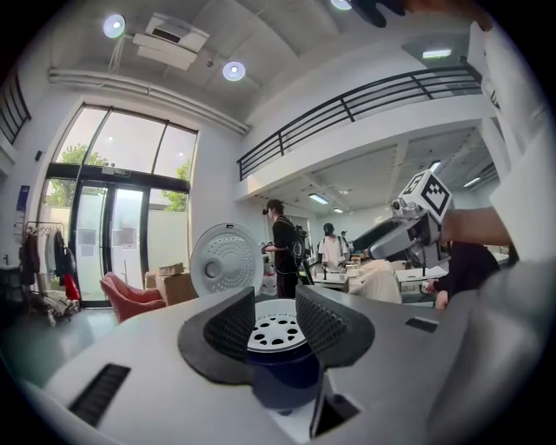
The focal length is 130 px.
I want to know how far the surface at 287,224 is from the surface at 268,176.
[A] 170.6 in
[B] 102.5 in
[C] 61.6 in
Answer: [C] 61.6 in
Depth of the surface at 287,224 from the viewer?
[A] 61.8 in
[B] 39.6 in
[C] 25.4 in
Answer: [A] 61.8 in
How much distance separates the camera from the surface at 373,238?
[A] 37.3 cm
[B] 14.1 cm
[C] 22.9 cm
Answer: [C] 22.9 cm
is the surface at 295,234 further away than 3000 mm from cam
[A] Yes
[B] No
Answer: [B] No
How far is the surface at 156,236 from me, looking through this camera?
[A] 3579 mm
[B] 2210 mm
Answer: [B] 2210 mm
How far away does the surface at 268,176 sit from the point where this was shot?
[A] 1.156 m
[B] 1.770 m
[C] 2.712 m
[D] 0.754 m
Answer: [C] 2.712 m
